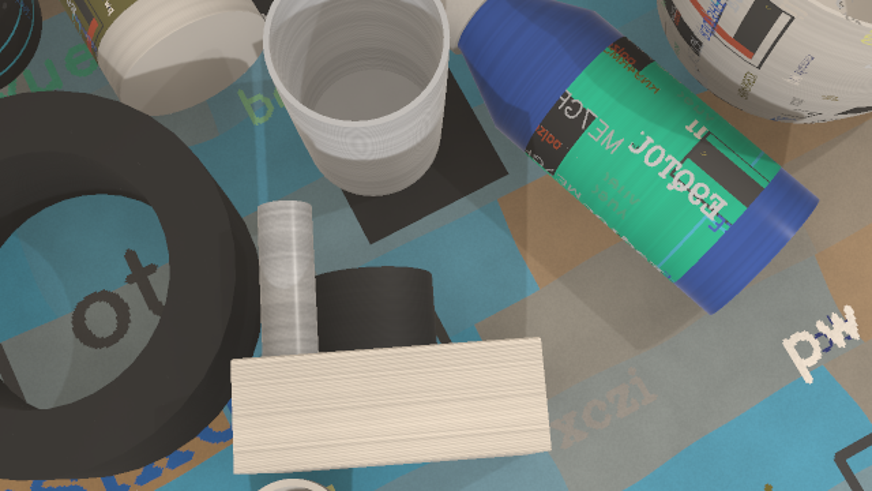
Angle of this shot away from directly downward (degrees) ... 13
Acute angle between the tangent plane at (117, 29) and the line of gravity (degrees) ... 57
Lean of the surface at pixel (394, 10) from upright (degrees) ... 1
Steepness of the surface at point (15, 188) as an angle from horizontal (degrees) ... 90
